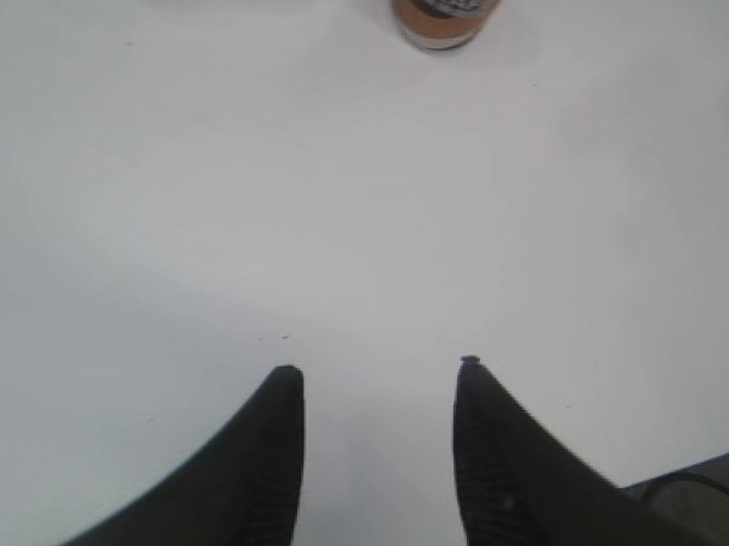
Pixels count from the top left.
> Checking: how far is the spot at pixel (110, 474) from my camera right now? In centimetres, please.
about 30.3 cm
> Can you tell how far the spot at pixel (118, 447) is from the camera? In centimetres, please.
about 30.4 cm
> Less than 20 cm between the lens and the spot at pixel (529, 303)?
no
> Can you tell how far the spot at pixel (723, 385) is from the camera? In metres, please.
about 0.365 m
